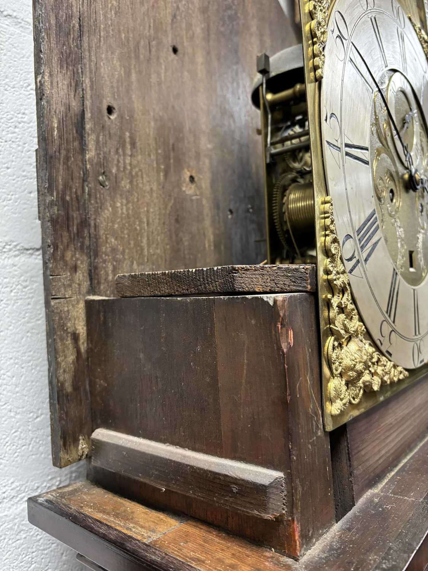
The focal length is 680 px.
distance camera the gilt spandrel ornament at 349,333
No need to be exact. Don't use digits. Answer: thirty-six centimetres
How long is the arabic minute numeral at 341,35 in actual size? No need to be exact. Don't use digits. Answer: three centimetres
How long do you think the gilt spandrel ornament at 349,333 is? No need to be exact. Don't use digits. Answer: eleven centimetres
Depth to the arabic minute numeral at 341,35, please. No need to be exact. Don't use digits. Answer: thirty-eight centimetres
